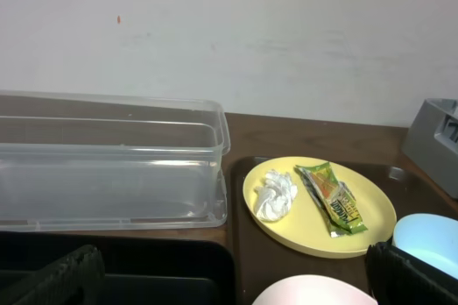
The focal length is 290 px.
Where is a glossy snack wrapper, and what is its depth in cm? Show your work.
Pixel: (330, 199)
Endpoints: (317, 204), (348, 188)
Apparent span = √((348 - 317)² + (204 - 188)²) = 35 px
Actual span ≈ 4.6 cm
Depth = focal length · actual span / apparent span = 290 · 4.6 / 35 = 38.1 cm
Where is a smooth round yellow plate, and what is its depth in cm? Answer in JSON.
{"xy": [371, 230], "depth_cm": 32.9}
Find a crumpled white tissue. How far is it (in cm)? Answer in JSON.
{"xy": [273, 194], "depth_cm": 34.0}
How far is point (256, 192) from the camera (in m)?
0.358
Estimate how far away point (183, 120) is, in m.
0.384
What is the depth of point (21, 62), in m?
0.533
